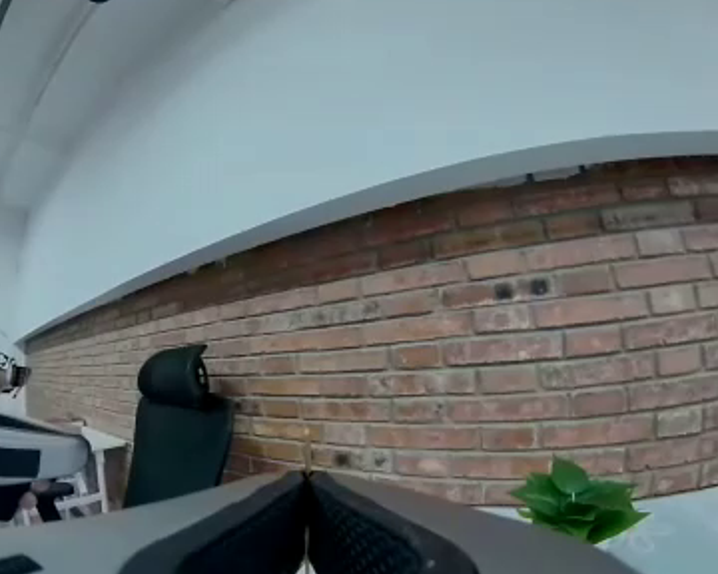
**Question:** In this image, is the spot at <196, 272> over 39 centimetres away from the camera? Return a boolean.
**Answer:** True

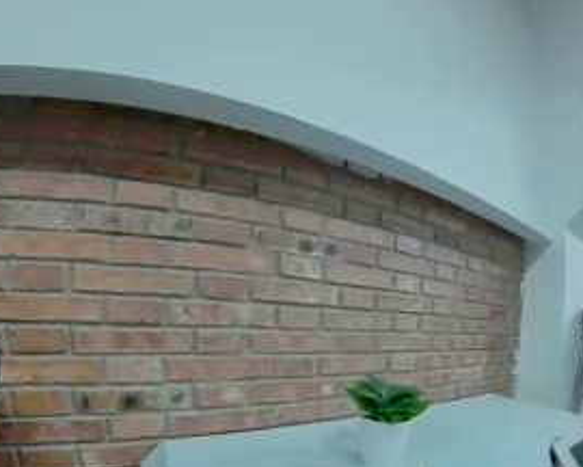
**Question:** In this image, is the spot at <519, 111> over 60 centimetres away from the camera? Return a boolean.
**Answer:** True

